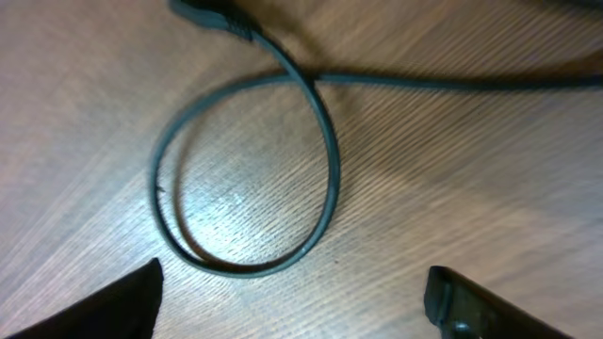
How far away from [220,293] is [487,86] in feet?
0.55

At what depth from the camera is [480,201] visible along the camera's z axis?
0.13 m

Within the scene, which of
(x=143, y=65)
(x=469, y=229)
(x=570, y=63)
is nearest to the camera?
(x=570, y=63)

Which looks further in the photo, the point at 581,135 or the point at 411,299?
the point at 411,299

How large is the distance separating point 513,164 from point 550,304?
0.06m

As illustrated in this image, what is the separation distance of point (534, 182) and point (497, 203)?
0.61 inches

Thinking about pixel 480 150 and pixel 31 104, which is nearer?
pixel 480 150

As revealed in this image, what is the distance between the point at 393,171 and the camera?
0.13 m

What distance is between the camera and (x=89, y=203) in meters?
0.19

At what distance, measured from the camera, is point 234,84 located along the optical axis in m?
0.15

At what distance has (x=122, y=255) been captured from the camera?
0.19 m

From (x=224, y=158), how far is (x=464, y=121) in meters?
0.11

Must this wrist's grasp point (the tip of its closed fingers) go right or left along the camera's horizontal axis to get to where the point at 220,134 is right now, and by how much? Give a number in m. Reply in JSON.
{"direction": "left", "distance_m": 0.039}

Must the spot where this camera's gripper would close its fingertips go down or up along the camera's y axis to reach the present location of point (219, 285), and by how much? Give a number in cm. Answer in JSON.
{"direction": "down", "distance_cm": 3.2}

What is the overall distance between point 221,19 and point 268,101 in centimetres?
4.1

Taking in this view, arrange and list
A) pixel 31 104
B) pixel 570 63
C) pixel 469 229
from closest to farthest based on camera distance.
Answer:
pixel 570 63
pixel 469 229
pixel 31 104

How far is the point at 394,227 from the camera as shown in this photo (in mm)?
138

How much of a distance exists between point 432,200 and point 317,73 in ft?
0.24

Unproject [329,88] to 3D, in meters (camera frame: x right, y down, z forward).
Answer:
(0.014, -0.035, 0.134)

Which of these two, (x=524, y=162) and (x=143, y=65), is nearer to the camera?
(x=524, y=162)

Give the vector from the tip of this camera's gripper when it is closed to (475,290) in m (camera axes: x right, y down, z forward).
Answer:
(0.044, -0.005, -0.020)

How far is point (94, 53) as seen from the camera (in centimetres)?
16.6

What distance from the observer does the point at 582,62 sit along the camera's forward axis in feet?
0.35

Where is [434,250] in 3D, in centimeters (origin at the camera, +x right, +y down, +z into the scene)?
(6.1, 3.7, 13.5)

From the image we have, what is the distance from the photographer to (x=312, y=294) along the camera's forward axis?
0.518 feet

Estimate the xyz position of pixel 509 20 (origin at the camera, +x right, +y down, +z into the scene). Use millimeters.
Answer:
(77, -55, 111)

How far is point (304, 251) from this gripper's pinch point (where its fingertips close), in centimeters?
5.6
